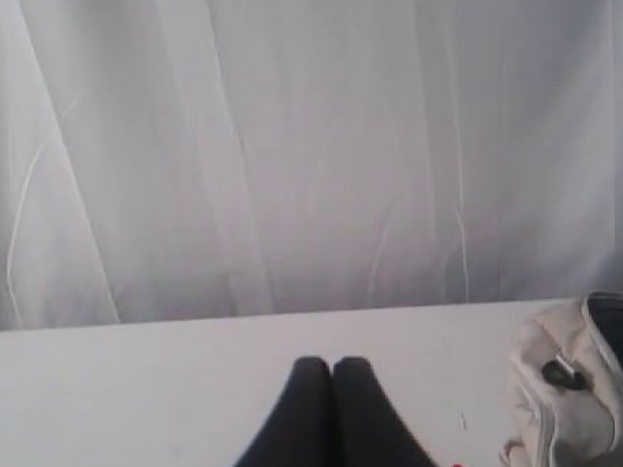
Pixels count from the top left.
Can you tell how far the point at [513, 460] is from the camera (centimetres)?

67.1 cm

In this image, is the point at [454, 183] over 120 cm away from the camera? (Y/N)

N

Give me the depth of the point at [365, 275]. I need it in centimetres.

102.7 cm

